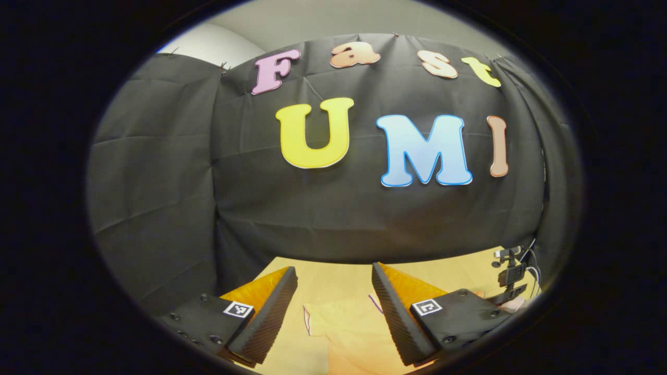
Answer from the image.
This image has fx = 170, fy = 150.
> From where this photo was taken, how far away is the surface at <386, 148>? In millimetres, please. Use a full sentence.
Along the camera's viewing axis, the surface at <386, 148> is 649 mm out.
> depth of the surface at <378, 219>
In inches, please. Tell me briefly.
The surface at <378, 219> is at a depth of 25.9 in.
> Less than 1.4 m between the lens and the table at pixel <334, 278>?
yes
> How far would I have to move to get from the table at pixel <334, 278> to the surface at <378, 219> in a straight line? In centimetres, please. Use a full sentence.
The segment joining the table at pixel <334, 278> and the surface at <378, 219> has a length of 33.0 cm.
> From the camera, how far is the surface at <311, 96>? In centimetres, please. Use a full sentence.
In this image, the depth of the surface at <311, 96> is roughly 77.5 cm.
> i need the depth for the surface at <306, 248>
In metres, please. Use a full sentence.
The distance between the lens and the surface at <306, 248> is 0.737 m.
